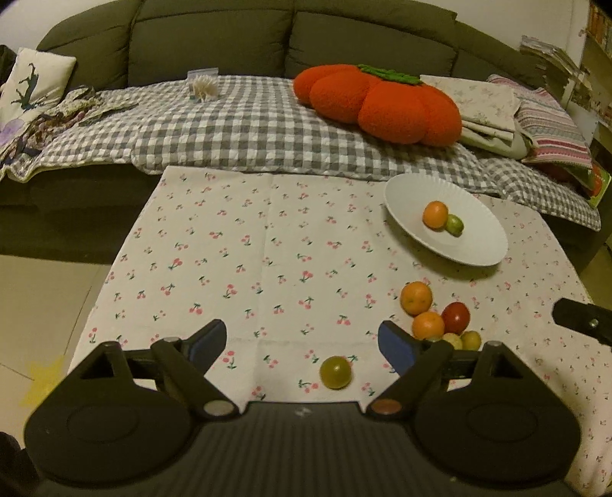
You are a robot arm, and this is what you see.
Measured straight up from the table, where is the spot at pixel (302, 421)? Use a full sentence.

Relative to the table, the height of the spot at pixel (302, 421) is 18.0 centimeters.

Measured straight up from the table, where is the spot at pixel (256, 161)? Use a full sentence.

Measured up from the table, the spot at pixel (256, 161) is at 2.3 centimeters.

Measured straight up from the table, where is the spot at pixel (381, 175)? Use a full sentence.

Measured up from the table, the spot at pixel (381, 175) is at 1.7 centimeters.

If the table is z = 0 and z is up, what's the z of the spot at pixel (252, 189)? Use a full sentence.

Measured up from the table, the spot at pixel (252, 189) is at 0.0 centimeters.

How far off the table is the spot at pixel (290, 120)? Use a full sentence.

Measured up from the table, the spot at pixel (290, 120) is at 6.8 centimeters.

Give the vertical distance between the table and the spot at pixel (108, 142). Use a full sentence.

Measured up from the table, the spot at pixel (108, 142) is at 5.0 centimeters.

